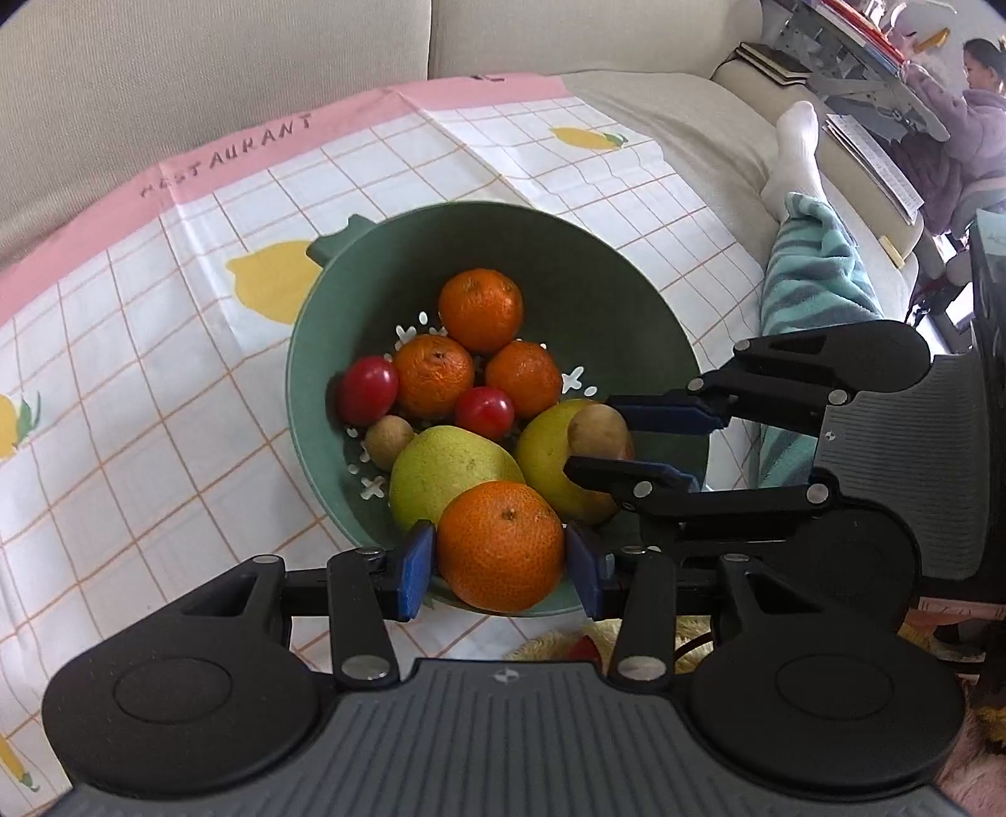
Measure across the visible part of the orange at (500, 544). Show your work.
True size ≈ 4.2 cm
Opposite edges: (500, 481), (500, 612)
Apparent size = 612 - 481 = 131 px
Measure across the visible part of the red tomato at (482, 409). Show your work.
True size ≈ 2.9 cm
Opposite edges: (458, 399), (513, 422)
Apparent size = √((513 - 458)² + (422 - 399)²) = 60 px
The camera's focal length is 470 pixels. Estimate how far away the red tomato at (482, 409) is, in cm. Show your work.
Depth = focal length × true size / apparent size = 470 × 2.9 / 60 = 22.7 cm
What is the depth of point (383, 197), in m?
0.31
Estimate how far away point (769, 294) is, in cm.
38.4
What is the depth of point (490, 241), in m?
0.24
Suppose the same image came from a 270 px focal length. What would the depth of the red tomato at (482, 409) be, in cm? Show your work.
Depth = focal length × true size / apparent size = 270 × 2.9 / 60 = 13.1 cm
